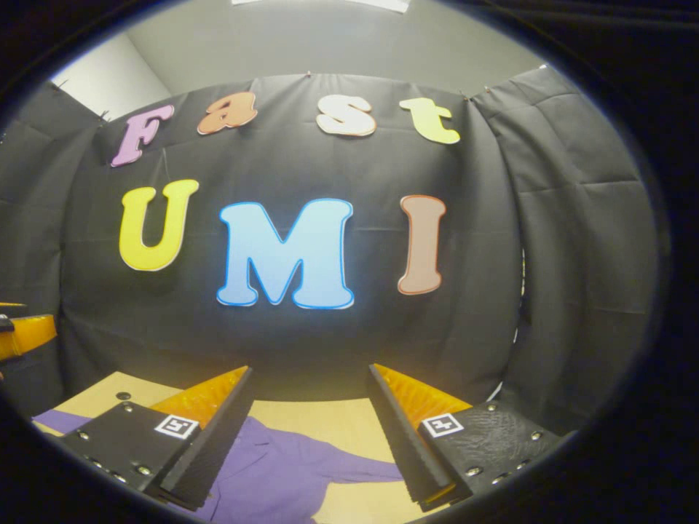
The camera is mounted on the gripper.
[INFO] the surface at (354, 226) z distance from camera: 24.1 inches
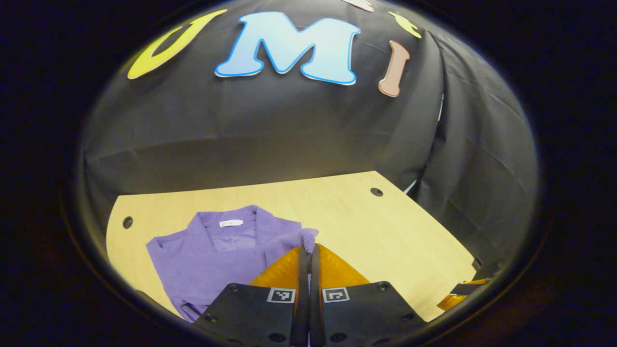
[INFO] the surface at (253, 233) z distance from camera: 12.1 inches
